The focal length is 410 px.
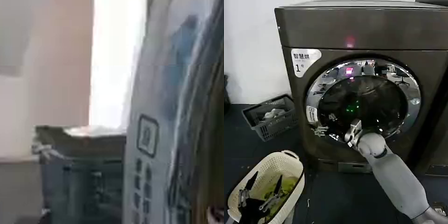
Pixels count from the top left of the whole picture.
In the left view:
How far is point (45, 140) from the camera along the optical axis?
1.679 m

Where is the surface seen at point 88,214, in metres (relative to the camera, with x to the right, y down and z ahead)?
(-0.089, 0.387, 1.536)

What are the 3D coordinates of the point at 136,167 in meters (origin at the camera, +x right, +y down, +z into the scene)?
(0.016, 0.037, 0.271)

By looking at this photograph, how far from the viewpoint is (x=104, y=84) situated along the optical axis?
2.087 metres

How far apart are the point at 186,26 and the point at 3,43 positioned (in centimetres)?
141.3

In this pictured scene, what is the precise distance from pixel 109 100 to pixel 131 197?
69.02 inches

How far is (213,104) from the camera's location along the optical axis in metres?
0.231

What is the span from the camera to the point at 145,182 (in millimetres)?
262

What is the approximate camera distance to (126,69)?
74.09 inches

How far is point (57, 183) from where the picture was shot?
5.230ft

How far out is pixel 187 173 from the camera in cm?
23.8

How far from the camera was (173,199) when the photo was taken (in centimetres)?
24.2

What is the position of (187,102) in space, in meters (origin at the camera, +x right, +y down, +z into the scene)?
(0.043, -0.005, 0.233)

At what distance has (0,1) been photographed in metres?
1.491
